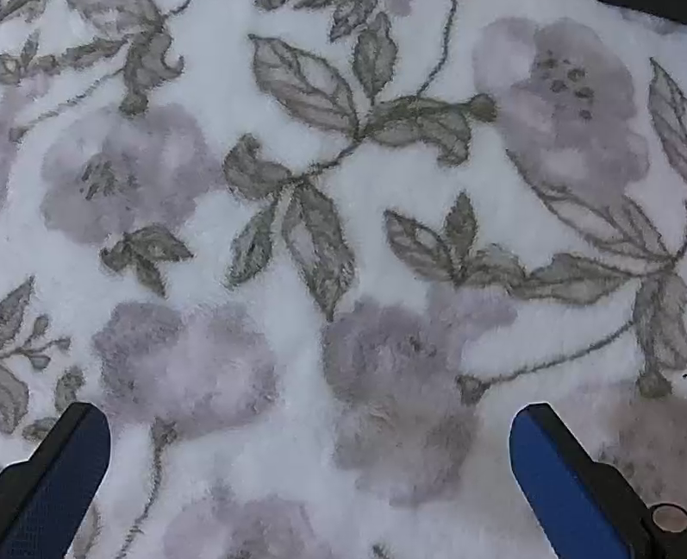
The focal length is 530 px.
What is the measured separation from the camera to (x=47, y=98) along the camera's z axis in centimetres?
19.7

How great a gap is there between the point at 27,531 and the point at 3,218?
163mm

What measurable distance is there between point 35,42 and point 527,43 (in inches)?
8.70

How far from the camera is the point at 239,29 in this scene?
7.49 inches

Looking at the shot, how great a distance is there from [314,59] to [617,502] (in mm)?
170

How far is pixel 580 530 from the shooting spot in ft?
0.268

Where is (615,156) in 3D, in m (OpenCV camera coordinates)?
(0.095, -0.041, 0.163)

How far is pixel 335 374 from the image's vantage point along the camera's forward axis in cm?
16.1

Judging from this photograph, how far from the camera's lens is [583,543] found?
0.080m

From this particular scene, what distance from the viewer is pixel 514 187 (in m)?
0.165

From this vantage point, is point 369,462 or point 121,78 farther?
point 121,78

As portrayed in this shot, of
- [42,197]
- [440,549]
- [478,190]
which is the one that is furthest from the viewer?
[42,197]

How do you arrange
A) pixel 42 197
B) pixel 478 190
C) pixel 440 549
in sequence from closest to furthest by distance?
1. pixel 440 549
2. pixel 478 190
3. pixel 42 197

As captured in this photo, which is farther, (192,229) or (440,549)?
(192,229)

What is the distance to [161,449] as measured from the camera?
0.162 meters

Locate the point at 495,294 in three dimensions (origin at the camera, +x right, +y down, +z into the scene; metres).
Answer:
(0.047, 0.005, 0.160)

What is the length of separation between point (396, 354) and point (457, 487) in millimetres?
46

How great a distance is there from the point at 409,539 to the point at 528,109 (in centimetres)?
14.6

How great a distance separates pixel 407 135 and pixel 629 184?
0.079 m

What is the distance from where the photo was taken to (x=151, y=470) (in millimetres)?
161

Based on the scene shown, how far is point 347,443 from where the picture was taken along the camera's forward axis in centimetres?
15.6

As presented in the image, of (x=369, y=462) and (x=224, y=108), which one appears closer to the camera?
(x=369, y=462)

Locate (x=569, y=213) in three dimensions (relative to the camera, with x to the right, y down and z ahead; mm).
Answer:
(74, -21, 162)
